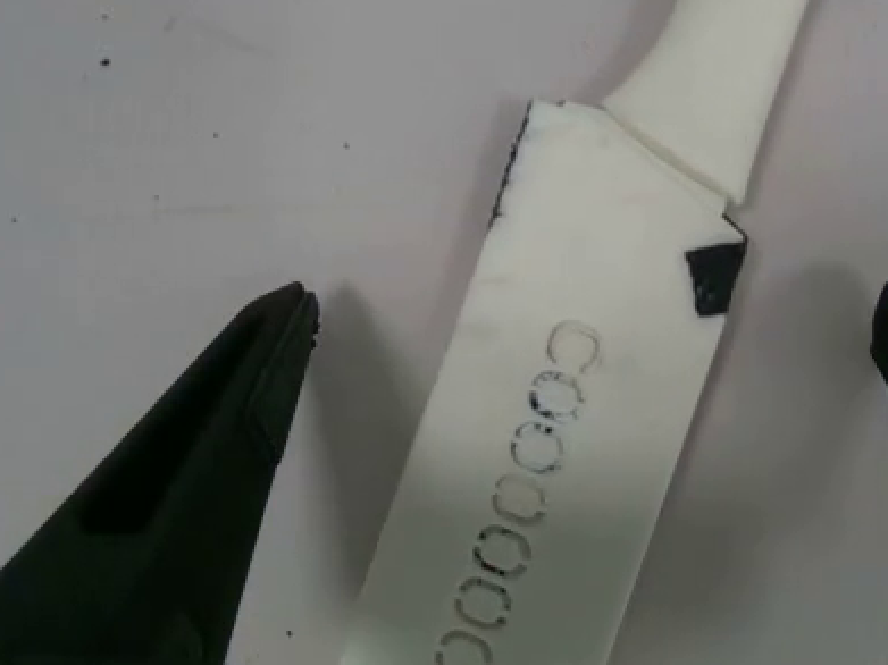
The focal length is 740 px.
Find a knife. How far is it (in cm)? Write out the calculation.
Position in the image: (582, 346)
Opposite edges: (473, 278), (711, 360)
Size in pixels = √((711 - 473)² + (360 - 278)²) = 252 px
Actual size ≈ 4.0 cm
Depth = focal length × actual size / size in pixels = 740 × 4.0 / 252 = 11.7 cm
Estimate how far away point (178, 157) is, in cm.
13.3
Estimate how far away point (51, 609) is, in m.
0.066
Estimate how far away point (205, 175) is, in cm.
13.4
